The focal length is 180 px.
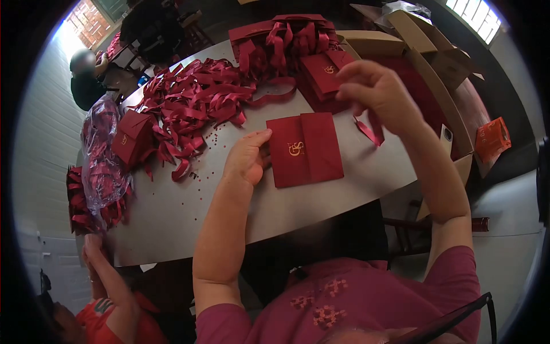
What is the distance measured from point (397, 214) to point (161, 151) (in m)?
1.287

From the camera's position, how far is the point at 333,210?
338 mm

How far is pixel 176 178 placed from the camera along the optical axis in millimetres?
374

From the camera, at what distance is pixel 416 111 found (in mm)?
170

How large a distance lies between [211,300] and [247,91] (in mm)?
469

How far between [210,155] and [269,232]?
22.1 cm

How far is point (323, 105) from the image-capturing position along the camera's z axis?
365 mm

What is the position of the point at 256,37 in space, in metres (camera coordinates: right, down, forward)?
(-0.060, -0.340, 0.307)

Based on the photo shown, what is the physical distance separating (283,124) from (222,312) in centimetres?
36.4

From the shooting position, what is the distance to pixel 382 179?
33.1cm

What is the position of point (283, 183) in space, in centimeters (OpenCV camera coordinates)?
(0.3, 0.3, 33.5)

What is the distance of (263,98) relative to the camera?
40.1 cm

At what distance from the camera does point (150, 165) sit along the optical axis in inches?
15.68

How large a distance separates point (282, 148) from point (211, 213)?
0.177 m

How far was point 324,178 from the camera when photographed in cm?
33.8

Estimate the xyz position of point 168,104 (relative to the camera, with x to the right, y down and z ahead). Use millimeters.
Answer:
(-327, -224, 392)

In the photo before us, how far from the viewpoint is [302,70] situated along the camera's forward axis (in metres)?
0.374
